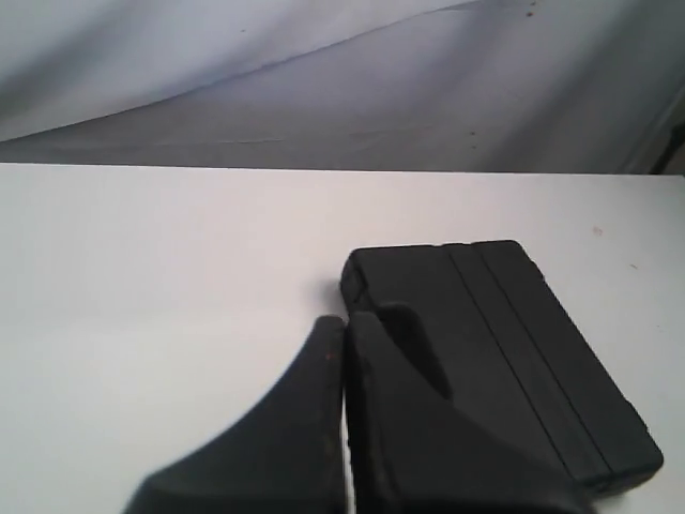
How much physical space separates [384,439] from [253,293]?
0.490 m

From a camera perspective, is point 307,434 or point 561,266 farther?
point 561,266

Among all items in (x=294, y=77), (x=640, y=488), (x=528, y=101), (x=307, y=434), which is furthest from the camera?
(x=528, y=101)

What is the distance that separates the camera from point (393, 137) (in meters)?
1.076

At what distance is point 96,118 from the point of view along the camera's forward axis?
2.832 feet

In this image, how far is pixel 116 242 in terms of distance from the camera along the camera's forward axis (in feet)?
1.842

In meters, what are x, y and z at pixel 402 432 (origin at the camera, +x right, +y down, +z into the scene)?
(0.008, 0.026, 0.070)

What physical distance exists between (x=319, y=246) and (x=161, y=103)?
441 millimetres

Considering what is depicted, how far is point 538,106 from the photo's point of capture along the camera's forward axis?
1.140 m

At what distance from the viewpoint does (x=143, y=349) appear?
0.477m

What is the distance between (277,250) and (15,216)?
0.276m

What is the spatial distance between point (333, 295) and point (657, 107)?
3.569 ft

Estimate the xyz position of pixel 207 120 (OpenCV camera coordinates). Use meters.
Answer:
(-0.233, -0.196, 0.921)

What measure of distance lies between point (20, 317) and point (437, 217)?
18.84 inches

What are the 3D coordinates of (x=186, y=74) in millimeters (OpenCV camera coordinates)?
(-247, -254, 849)

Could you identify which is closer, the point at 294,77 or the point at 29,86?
the point at 29,86

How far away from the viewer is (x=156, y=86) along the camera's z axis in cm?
84.9

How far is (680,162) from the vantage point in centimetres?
133.0

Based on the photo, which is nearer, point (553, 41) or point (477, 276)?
point (477, 276)

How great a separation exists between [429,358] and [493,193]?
1.202 ft

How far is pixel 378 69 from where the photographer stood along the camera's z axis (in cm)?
94.2

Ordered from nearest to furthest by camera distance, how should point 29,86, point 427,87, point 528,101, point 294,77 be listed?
point 29,86 < point 294,77 < point 427,87 < point 528,101

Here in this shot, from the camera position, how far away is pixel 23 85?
789mm
